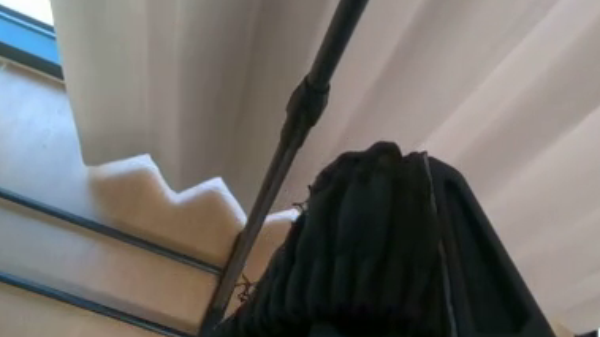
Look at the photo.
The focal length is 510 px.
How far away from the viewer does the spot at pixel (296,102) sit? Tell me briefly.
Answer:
The distance from the camera to the spot at pixel (296,102) is 0.485 m.
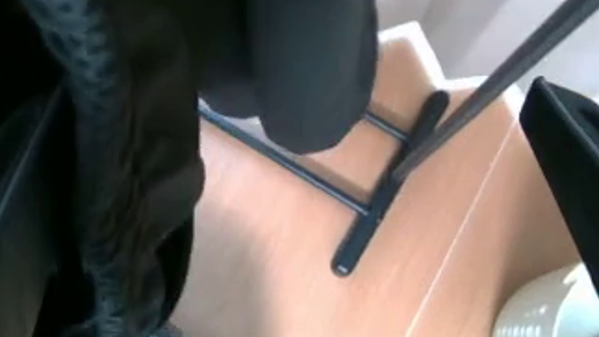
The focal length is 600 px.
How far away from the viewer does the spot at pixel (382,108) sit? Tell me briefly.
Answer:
The distance from the camera to the spot at pixel (382,108) is 1.223 m.
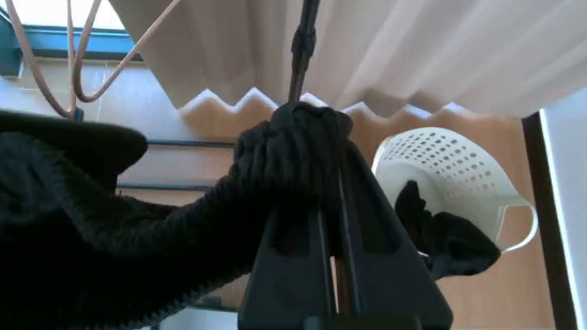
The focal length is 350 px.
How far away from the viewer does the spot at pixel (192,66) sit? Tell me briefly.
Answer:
The distance from the camera to the spot at pixel (192,66) is 1.114 m.
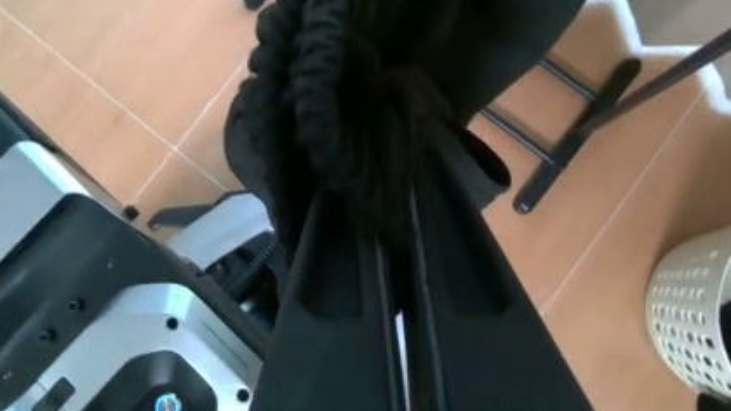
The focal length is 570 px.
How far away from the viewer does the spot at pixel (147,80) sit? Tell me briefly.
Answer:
The distance from the camera to the spot at pixel (147,80) is 1.258 m.
